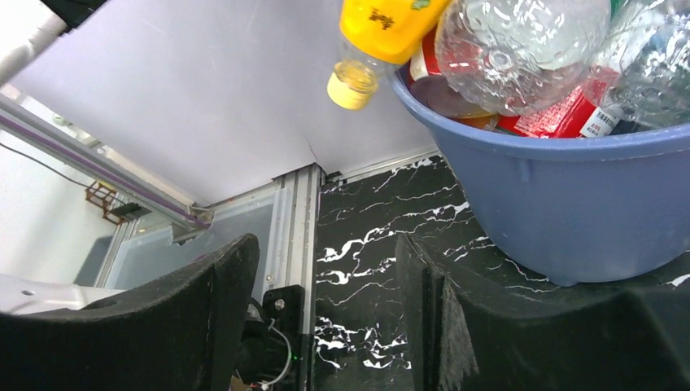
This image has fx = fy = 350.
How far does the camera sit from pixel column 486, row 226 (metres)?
0.337 metres

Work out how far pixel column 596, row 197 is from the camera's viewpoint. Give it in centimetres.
18.3 centimetres

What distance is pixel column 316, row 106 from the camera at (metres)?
0.517 metres

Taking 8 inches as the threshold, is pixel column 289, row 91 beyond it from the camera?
yes

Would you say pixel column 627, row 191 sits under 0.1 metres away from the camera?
no

